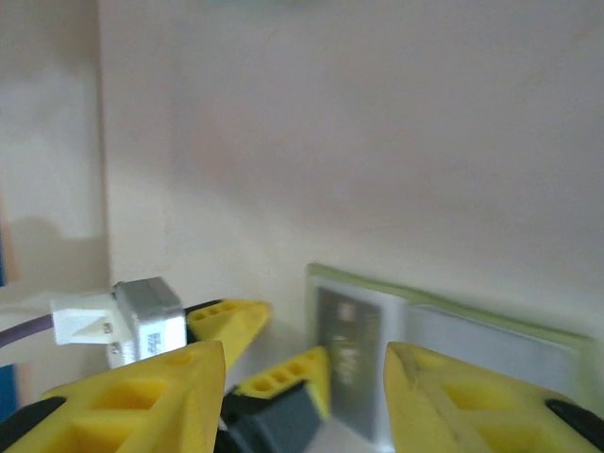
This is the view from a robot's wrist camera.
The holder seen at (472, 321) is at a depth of 0.177 m.
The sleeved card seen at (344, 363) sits 0.232 m from the camera.
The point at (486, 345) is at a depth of 0.174 m.
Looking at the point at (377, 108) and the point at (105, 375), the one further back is the point at (377, 108).
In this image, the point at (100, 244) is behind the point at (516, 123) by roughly 0.440 m.
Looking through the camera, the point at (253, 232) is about 0.296 m away.
